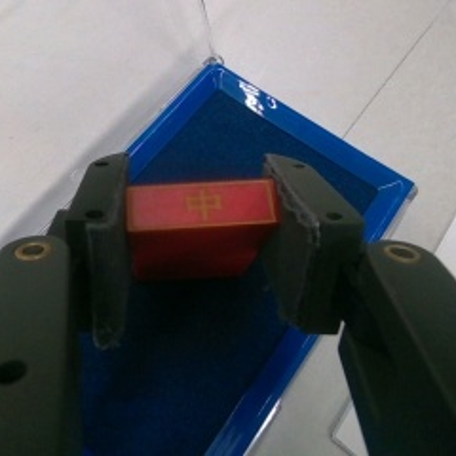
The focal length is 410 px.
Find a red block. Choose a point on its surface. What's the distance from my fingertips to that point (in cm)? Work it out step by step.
Where the fingertips would meet: pixel (185, 210), depth ≈ 10.8 cm
Red block: pixel (202, 223), depth ≈ 9.5 cm
Forward = object depth - fingertip depth = 9.5 - 10.8 = -1.3 cm
Right of the fingertips ≈ 0.3 cm
Down from the fingertips ≈ 0.3 cm
Straight-line distance = sqrt(forward^2 + right^2 + down^2) = sqrt((-1.3)^2 + 0.3^2 + 0.3^2) = 1.4 cm
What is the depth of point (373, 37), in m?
0.179
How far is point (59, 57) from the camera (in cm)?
17.3
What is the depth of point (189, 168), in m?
0.138
